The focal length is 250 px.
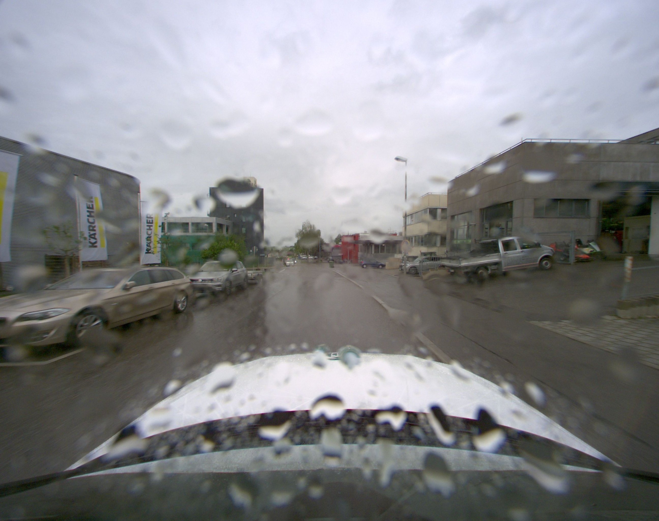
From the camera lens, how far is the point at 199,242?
57347 millimetres

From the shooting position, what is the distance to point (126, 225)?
1879cm

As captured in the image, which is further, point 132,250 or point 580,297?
point 132,250

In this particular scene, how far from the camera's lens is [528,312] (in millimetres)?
6380

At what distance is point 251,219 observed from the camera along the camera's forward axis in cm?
6815

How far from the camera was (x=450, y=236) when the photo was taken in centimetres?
2527

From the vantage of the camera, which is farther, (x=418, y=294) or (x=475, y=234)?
(x=475, y=234)

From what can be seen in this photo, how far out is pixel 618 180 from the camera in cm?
1523

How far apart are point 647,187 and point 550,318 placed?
17970mm

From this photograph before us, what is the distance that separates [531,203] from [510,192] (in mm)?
1579

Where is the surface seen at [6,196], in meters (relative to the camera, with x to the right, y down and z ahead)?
(-11.97, -2.28, 9.02)

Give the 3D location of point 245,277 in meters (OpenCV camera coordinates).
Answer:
(-5.04, 1.02, 14.04)

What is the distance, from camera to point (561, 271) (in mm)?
11767

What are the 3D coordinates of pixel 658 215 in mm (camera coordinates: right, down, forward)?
(21572, -2878, 16418)

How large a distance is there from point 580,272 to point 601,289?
4.05m

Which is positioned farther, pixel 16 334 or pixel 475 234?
pixel 475 234

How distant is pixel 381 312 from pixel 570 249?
43.7 feet

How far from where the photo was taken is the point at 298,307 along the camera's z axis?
322 inches

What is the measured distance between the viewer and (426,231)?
3132 cm

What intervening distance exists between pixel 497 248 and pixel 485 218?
925 cm

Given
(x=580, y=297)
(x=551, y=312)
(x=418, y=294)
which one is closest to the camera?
(x=551, y=312)

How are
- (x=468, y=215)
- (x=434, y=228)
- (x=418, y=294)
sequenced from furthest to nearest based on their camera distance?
(x=434, y=228) > (x=468, y=215) > (x=418, y=294)

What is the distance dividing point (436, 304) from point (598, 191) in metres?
17.0
